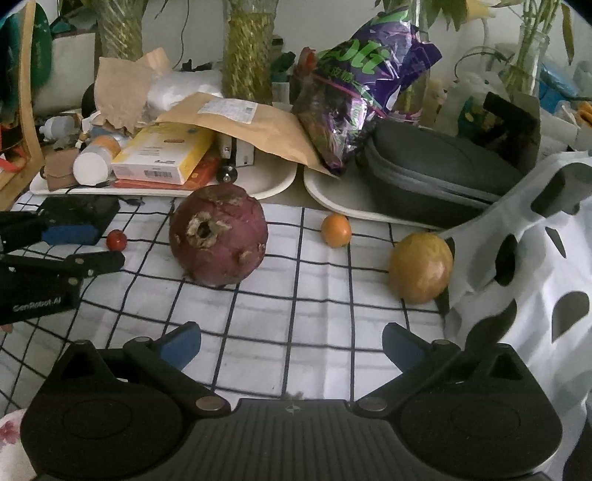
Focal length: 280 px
> How far do you reckon the red fruit near 117,239 is from the yellow-brown fruit near 421,267 (centimeters)? Tell me briefly.
My estimate is 27 centimeters.
> Tell me how far it is between the pomegranate near 218,235 and the cow-print cloth near 525,266. Measure in centimeters. Tell me briefly.
Straight line: 22 centimeters.
> Which has the lower depth value, the small orange fruit near 336,230 or the yellow-brown fruit near 421,267? Tell me briefly.
The yellow-brown fruit is closer to the camera.
